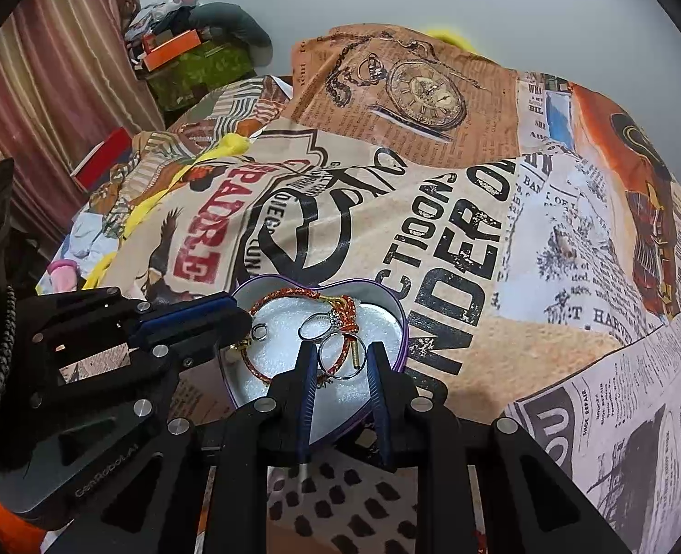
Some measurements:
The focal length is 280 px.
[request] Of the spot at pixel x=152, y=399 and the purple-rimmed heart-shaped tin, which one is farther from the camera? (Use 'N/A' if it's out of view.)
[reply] The purple-rimmed heart-shaped tin.
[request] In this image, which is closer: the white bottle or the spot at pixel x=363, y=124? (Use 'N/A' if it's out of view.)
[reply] N/A
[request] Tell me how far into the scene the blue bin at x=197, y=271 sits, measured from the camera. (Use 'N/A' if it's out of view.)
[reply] N/A
